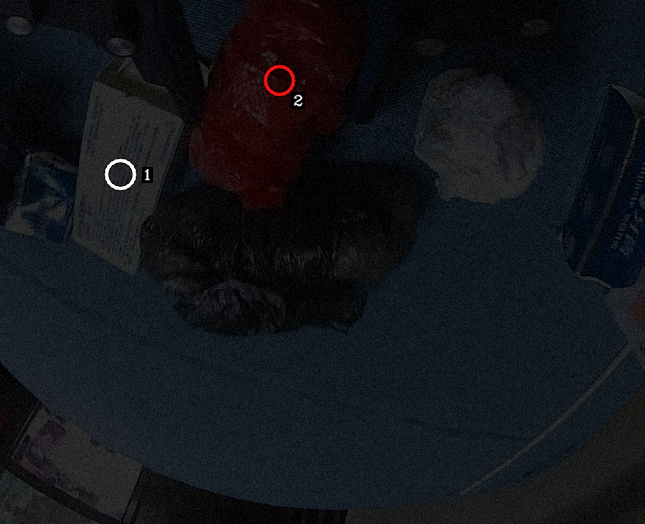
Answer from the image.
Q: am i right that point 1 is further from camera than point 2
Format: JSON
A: {"result": true}
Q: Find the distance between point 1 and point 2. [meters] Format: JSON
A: {"result_m": 0.097}
